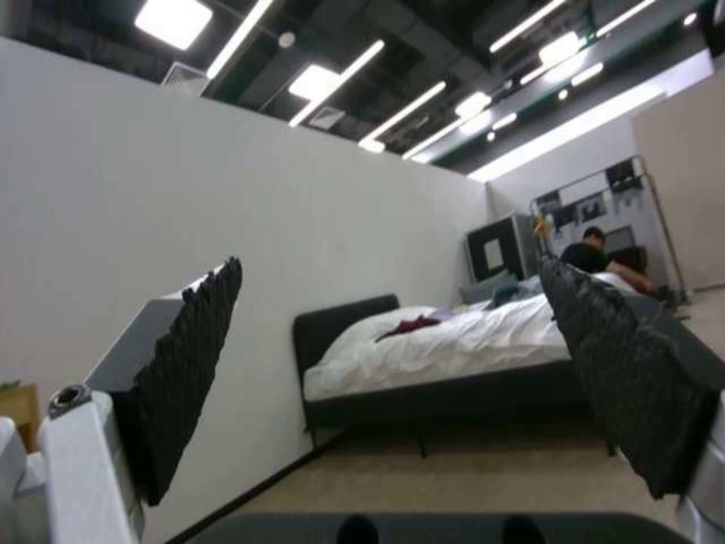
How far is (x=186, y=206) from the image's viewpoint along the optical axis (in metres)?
2.322

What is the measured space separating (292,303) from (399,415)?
1.073 metres

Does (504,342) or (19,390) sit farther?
(504,342)

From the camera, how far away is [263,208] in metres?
2.759

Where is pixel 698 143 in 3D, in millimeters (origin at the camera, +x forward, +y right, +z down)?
(3778, 3458, -992)

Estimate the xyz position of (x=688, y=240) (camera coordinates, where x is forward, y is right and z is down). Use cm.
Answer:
(384.5, 341.6, -24.2)

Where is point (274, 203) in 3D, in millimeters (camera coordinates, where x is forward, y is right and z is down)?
(2851, -691, -395)

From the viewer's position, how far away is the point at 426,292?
4241mm

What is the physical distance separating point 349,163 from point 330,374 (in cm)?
175.0

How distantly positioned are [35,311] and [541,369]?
2.323 metres

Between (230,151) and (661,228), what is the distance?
176.66 inches

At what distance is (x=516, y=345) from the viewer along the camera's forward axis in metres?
1.701

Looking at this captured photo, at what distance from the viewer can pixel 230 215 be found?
254.3 cm

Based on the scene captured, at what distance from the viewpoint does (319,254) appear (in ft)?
10.147

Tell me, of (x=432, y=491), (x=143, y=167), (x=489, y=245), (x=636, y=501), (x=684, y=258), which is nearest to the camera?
(x=636, y=501)

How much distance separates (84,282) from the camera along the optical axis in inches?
72.45

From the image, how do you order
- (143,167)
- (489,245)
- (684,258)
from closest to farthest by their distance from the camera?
(143,167)
(684,258)
(489,245)

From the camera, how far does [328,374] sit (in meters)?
2.508

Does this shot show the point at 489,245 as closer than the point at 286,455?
No

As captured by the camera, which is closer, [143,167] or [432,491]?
[432,491]

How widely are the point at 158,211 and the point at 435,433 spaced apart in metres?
1.975

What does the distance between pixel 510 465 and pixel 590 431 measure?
0.407 m

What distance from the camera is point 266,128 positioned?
9.613 ft
